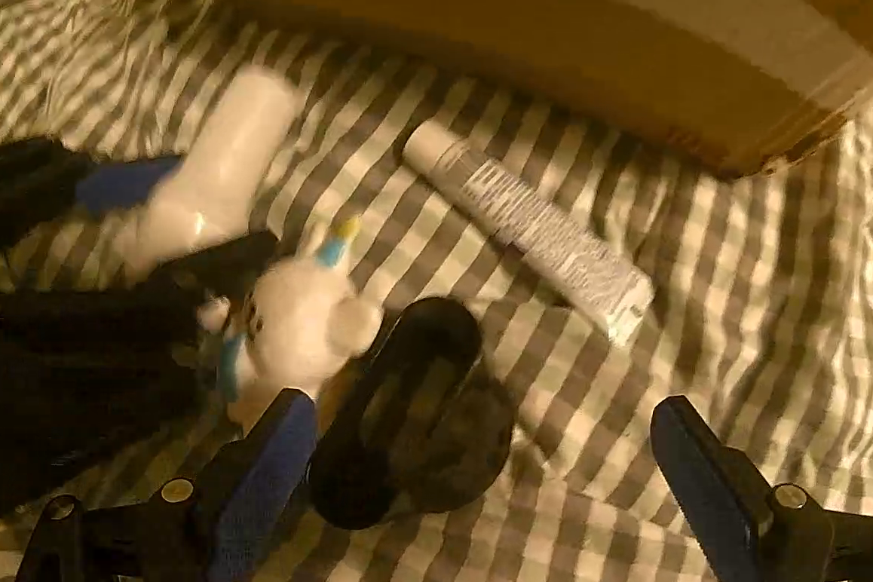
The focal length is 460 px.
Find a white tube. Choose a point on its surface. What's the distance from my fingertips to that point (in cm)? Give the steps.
Where the fingertips would meet: pixel (481, 403), depth ≈ 12.9 cm
White tube: pixel (571, 258), depth ≈ 16.3 cm
Ahead = object depth − fingertip depth = 16.3 − 12.9 = 3.4 cm
Right of the fingertips ≈ 3.2 cm
Down from the fingertips ≈ -4.3 cm
Total distance = √(ahead² + right² + down²) = √(3.4² + 3.2² + (-4.3)²) = 6.3 cm
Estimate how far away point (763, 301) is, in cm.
15.8
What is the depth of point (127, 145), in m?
0.168
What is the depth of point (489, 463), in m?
0.142
